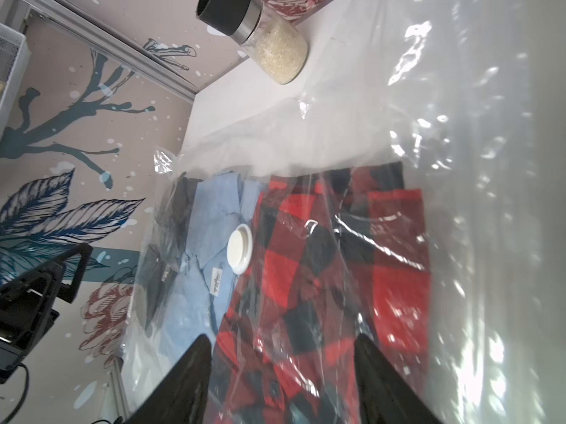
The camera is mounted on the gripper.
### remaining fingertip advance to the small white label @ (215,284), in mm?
169 millimetres from the fingertips.

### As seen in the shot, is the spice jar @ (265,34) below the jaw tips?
No.

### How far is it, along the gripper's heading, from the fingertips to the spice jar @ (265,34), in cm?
Something like 27.2 centimetres.

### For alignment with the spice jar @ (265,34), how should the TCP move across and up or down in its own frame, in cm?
To line the gripper up with the spice jar @ (265,34) in its own frame, it should move 1.7 centimetres left and 13.5 centimetres up.

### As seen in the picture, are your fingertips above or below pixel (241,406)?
The fingertips appear above pixel (241,406) in the picture.

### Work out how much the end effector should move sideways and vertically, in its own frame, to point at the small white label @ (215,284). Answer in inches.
It's 3.2 inches left and 5.0 inches down in the gripper's frame.

